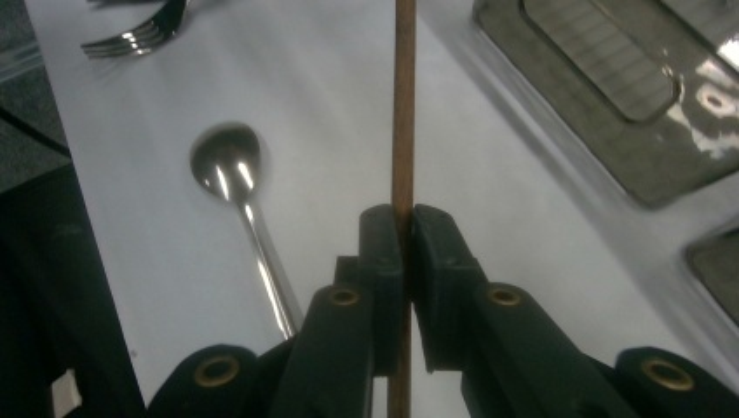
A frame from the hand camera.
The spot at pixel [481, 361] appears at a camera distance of 63 mm.
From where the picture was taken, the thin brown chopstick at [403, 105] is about 87 mm away.
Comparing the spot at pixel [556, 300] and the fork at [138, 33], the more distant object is the fork at [138, 33].
